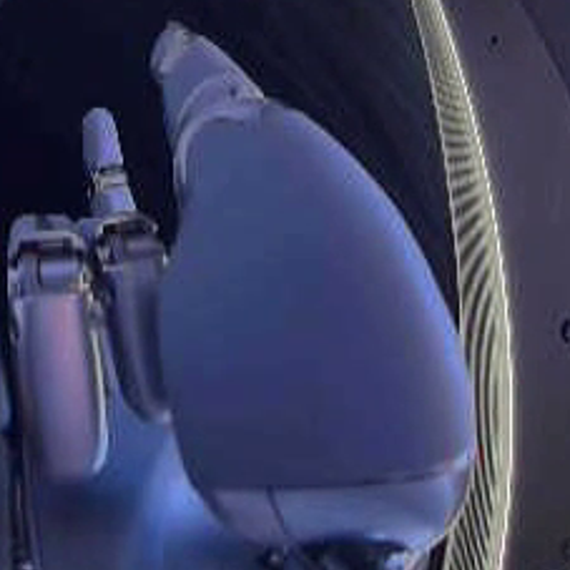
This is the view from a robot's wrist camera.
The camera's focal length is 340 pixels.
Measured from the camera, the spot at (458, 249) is 153.5cm away.
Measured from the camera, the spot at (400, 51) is 169.3cm away.
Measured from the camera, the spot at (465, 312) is 145.5cm away.
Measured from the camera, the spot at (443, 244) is 153.8cm away.
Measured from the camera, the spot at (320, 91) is 110.1cm away.
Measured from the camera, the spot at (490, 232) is 142.6cm away.
